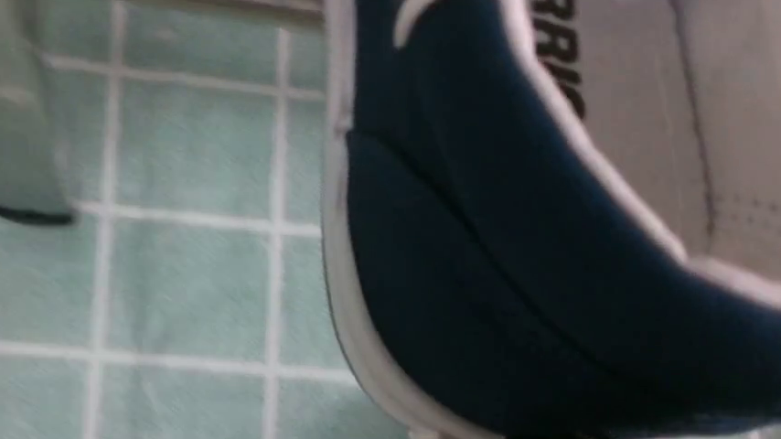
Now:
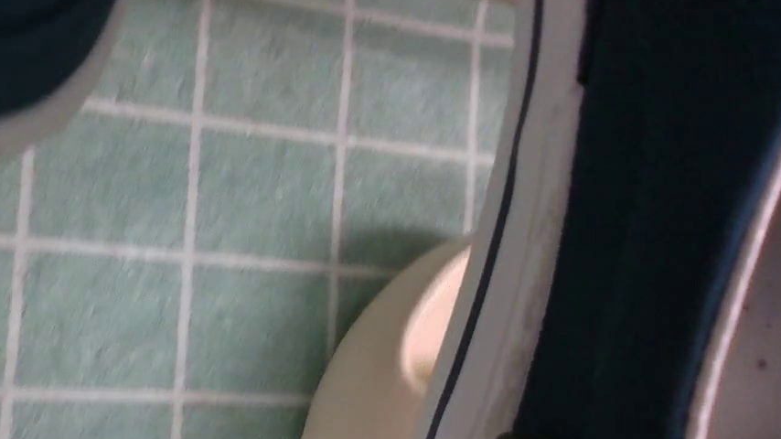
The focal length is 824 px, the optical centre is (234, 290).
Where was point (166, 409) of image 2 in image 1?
out of view
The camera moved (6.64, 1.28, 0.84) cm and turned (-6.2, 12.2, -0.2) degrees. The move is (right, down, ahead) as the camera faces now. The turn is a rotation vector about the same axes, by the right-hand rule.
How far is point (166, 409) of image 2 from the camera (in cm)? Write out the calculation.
Same point in image 1: out of view, so can't triangulate
Depth ≈ 24.0 cm
